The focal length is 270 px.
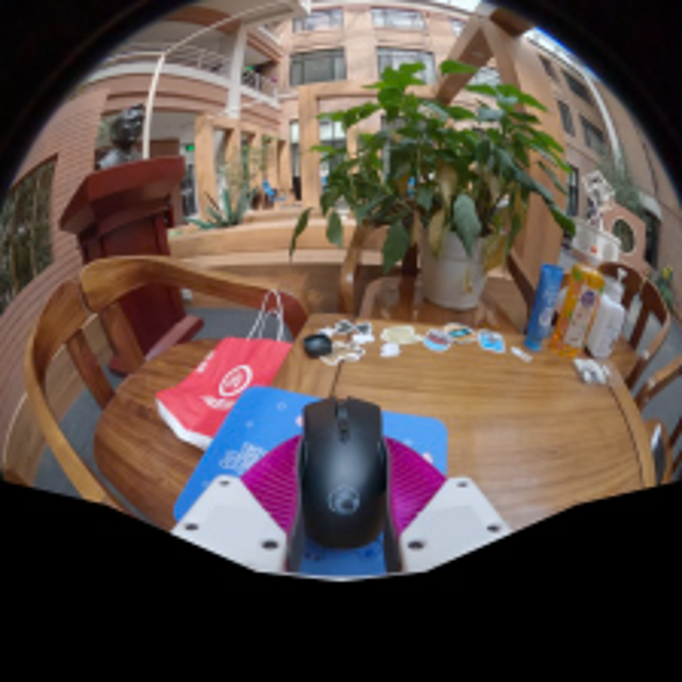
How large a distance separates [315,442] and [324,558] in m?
0.129

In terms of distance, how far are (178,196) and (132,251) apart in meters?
5.539

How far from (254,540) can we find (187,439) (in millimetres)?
408

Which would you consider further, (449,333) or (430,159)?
(430,159)

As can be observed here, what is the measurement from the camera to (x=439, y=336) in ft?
1.426

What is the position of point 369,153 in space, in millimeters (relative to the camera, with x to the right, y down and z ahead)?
(107, -696, 812)

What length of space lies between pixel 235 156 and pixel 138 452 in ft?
20.287

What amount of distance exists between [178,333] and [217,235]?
962 millimetres

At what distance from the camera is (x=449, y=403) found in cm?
31.0

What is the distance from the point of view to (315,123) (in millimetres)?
3247

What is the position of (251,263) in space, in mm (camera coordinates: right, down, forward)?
(-564, -481, 1555)

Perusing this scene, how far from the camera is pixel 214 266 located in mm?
1595

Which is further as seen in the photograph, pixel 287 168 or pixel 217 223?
pixel 287 168

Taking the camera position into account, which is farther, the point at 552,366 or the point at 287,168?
the point at 287,168

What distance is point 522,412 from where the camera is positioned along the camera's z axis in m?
0.283

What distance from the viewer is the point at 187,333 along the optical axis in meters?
1.368

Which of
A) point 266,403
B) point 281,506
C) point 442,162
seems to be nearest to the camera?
point 281,506

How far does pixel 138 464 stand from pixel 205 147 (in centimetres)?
555.0

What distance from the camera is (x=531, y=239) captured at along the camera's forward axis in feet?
3.771

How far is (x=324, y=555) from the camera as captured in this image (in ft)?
0.539

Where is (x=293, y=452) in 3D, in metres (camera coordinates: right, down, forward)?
(-0.025, 0.058, 0.128)

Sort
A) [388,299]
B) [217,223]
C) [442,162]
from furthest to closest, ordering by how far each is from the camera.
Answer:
[217,223]
[388,299]
[442,162]

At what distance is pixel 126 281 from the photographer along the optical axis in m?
0.588
